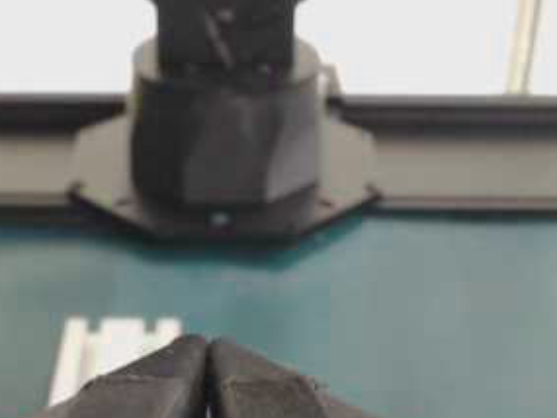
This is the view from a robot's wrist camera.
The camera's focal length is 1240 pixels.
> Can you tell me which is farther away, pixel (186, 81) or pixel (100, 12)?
Pixel (100, 12).
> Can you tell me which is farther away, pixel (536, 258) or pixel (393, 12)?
Pixel (393, 12).
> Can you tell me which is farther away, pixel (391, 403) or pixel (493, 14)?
Pixel (493, 14).
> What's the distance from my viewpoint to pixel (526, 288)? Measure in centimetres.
75.4 centimetres.
